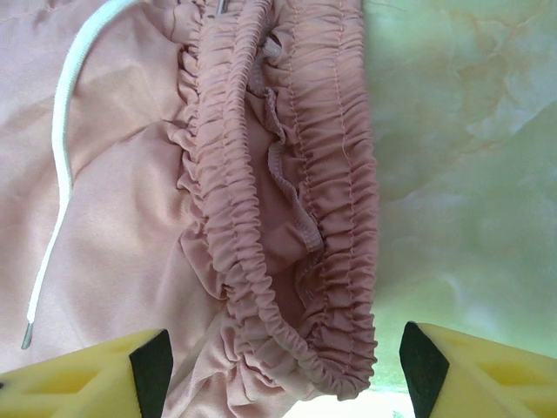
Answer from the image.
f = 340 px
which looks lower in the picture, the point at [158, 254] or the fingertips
The fingertips
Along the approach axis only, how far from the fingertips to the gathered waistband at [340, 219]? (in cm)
5.0 centimetres
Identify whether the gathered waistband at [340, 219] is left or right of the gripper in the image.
Right
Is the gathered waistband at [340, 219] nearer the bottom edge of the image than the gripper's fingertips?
No
